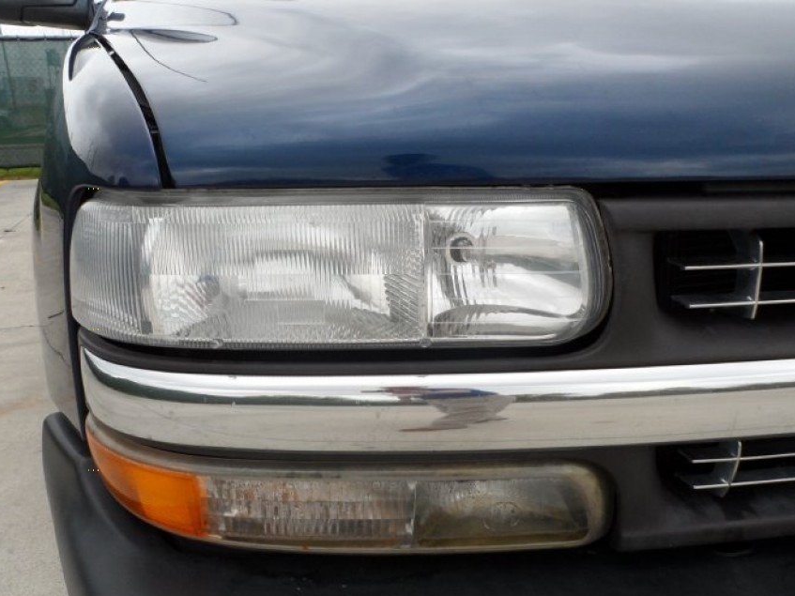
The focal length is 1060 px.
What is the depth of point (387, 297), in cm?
84.9
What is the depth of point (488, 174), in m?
0.83
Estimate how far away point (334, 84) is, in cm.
87.3
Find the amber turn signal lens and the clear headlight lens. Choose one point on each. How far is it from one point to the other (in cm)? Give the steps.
Amber turn signal lens: at (356, 499), depth ≈ 89.2 cm
Clear headlight lens: at (336, 267), depth ≈ 84.8 cm
Offset across the image ≈ 19.3 cm
Depth offset = 89.2 − 84.8 = 4.4 cm
Distance = √(offset across the image² + depth offset²) = √(19.3² + 4.4²) = 19.8 cm
